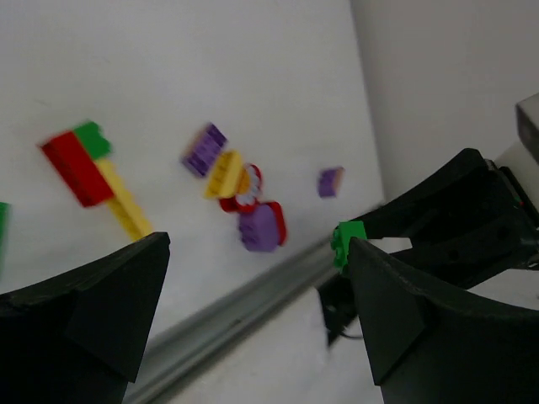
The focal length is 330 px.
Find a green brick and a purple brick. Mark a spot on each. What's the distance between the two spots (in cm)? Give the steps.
Green brick: pixel (88, 135), depth ≈ 27.7 cm
Purple brick: pixel (258, 231), depth ≈ 42.1 cm
Gap across the image ≈ 16.7 cm
Depth gap = 42.1 - 27.7 = 14.4 cm
Distance = √(gap across the image² + depth gap²) = √(16.7² + 14.4²) = 22.1 cm
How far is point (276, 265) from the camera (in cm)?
49.2
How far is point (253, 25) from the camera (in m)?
0.493
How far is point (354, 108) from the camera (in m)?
0.725
